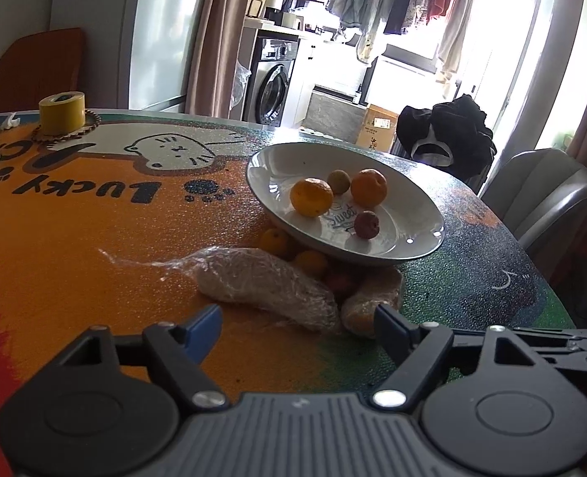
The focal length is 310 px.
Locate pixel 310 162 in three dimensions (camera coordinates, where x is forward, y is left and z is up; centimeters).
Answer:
(36.0, -2.0, 9.0)

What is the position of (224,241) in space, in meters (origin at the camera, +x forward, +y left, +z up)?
(0.253, 0.058, -0.003)

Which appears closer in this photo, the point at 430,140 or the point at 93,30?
the point at 93,30

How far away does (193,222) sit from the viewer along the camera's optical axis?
0.865ft

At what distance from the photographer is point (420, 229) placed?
0.964 feet

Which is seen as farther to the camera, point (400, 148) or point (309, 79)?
point (309, 79)

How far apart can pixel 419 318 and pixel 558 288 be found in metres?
1.333

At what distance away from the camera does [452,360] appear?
0.087 m

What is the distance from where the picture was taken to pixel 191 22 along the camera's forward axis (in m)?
0.876

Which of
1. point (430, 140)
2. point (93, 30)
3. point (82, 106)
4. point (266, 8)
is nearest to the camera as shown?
point (82, 106)

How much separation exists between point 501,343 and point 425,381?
36 mm

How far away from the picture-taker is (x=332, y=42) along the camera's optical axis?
226.3cm

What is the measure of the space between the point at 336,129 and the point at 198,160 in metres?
2.575

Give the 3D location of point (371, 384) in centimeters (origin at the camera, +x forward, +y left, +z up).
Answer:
(17.7, -5.0, -9.4)

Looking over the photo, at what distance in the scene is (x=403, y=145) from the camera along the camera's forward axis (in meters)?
1.187

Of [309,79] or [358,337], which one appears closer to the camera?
[358,337]

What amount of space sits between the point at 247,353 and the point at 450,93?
2820mm

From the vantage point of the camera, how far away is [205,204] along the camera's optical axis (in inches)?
11.35

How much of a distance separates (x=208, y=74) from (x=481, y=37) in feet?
5.955

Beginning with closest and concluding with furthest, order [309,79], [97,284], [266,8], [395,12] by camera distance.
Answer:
1. [97,284]
2. [395,12]
3. [266,8]
4. [309,79]

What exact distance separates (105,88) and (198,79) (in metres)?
0.396

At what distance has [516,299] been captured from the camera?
10.93 inches

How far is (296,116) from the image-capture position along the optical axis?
8.223ft
